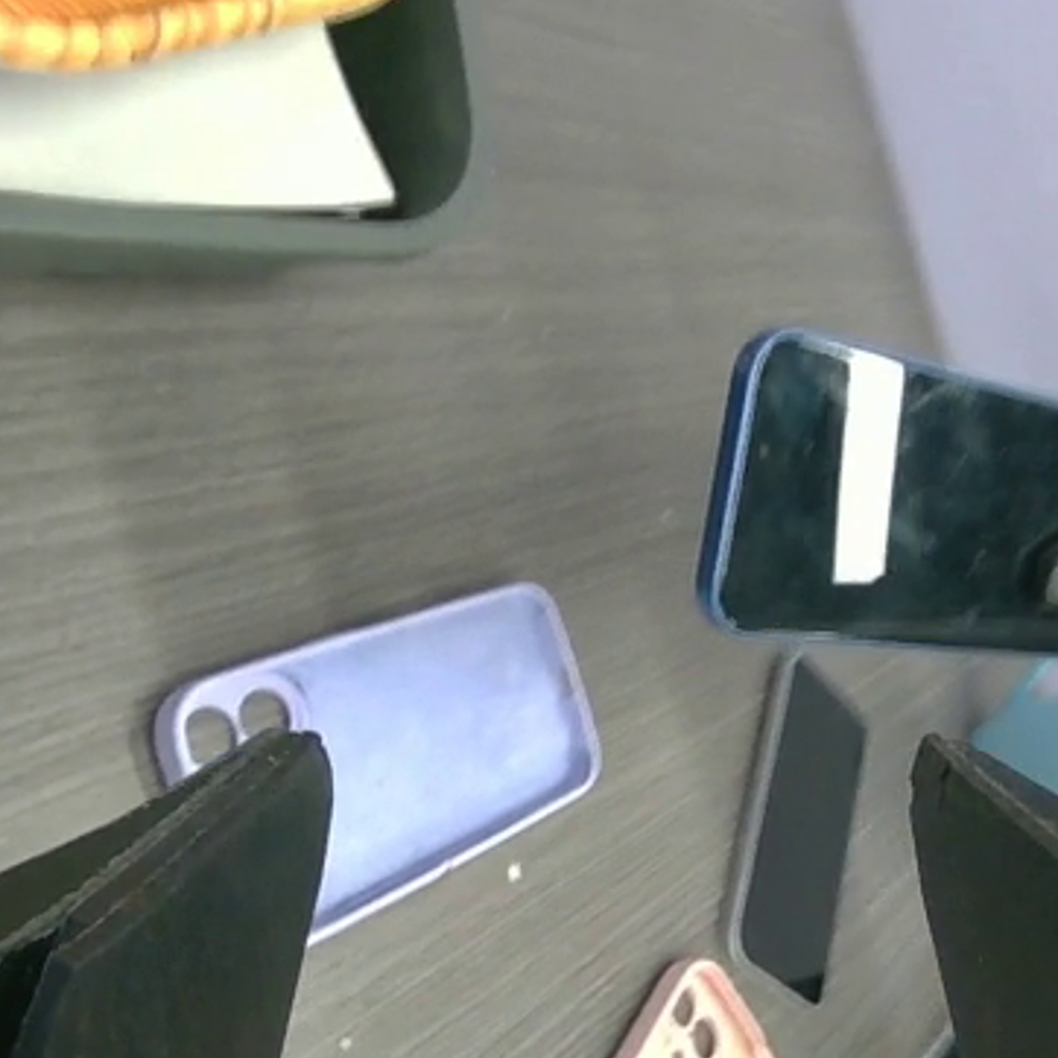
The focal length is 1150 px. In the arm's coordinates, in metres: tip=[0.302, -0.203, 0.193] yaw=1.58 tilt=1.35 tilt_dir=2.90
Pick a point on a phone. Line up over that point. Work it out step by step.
Phone: at (889, 492)
Spot straight below the gripper: (31, 883)
Offset right in the picture ≈ 0.121 m
Offset up in the picture ≈ 0.092 m
Picture right, in the arm's axes = (cos(yaw), sin(yaw)) = (cos(1.58), sin(1.58)) = (-0.009, 1.000)
Picture up, in the arm's axes = (-sin(yaw), cos(yaw)) = (-1.000, -0.009)
Move = offset right × picture right + offset up × picture up = 0.121 × (-0.009, 1.000) + 0.092 × (-1.000, -0.009) = (-0.093, 0.120) m
New position = tip + move = (0.302, -0.203) + (-0.093, 0.120) = (0.209, -0.083) m
Length of the move = √((-0.093)² + 0.120²) = 0.152 m
Lined up to begin with (within 0.02 m)? 0.152 ≥ 0.02, so no
